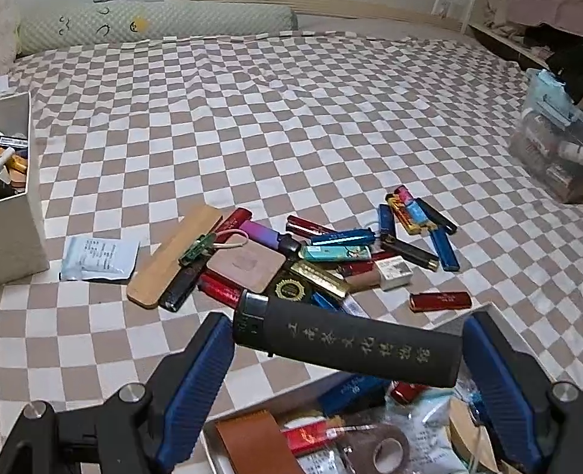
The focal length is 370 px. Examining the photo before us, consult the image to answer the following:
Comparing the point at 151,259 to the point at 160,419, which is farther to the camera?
the point at 151,259

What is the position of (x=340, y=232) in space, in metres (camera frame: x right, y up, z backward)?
(0.062, 0.005, -0.462)

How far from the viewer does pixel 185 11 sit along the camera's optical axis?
36.63 inches

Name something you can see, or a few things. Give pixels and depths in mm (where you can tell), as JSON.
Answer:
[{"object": "black lighter", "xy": [349, 341], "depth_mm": 114}, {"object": "checked bed", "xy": [289, 121], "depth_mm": 668}, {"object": "container", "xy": [224, 466]}, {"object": "red lighter", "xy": [440, 300], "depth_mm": 411}]

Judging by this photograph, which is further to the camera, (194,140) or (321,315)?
(194,140)

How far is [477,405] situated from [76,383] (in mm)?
375

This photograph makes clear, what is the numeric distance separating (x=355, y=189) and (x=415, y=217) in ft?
0.34

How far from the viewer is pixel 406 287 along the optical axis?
433 millimetres

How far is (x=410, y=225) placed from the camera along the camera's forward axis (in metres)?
0.50

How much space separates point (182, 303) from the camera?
0.39m

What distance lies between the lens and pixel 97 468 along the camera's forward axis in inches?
9.36

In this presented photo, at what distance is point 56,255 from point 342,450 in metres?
0.39

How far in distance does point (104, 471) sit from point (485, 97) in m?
1.17

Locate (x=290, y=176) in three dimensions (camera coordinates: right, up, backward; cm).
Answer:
(-0.3, 9.2, -55.7)

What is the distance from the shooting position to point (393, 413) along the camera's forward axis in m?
0.27

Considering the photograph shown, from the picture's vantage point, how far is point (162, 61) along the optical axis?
2.670 ft

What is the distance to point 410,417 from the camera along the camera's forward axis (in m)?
0.27

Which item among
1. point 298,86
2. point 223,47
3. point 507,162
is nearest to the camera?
point 507,162
